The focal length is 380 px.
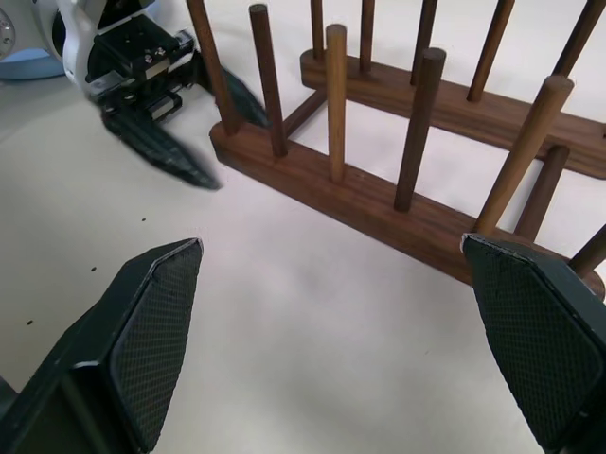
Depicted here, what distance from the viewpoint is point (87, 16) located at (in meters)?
0.191

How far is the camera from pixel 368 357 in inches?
6.35

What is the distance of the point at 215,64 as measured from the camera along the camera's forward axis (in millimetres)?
190

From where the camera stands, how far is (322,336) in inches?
6.66

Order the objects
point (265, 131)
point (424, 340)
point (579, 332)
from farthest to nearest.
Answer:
point (265, 131)
point (424, 340)
point (579, 332)

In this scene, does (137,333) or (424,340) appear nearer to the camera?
(137,333)

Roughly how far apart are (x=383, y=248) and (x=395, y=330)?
44 mm

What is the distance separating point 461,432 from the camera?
0.458 ft

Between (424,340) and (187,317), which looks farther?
(424,340)

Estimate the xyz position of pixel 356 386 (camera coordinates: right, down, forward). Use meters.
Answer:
(0.024, 0.067, 0.155)

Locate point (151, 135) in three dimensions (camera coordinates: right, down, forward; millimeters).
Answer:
(-86, -53, 218)

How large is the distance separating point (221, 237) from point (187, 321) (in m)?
0.117

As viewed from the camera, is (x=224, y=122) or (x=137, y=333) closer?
(x=137, y=333)

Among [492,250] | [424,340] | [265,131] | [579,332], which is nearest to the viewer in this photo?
[579,332]

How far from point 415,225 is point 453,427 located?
89 mm

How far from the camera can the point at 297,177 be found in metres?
0.210

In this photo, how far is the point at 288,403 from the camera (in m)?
0.153

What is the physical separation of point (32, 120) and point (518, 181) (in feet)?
1.083

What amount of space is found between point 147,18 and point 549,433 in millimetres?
255

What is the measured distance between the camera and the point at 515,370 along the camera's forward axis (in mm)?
78

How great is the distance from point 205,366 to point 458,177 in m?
0.172

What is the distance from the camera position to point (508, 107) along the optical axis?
0.749 feet

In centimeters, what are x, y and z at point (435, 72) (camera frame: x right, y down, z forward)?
(4.7, -5.3, 12.7)
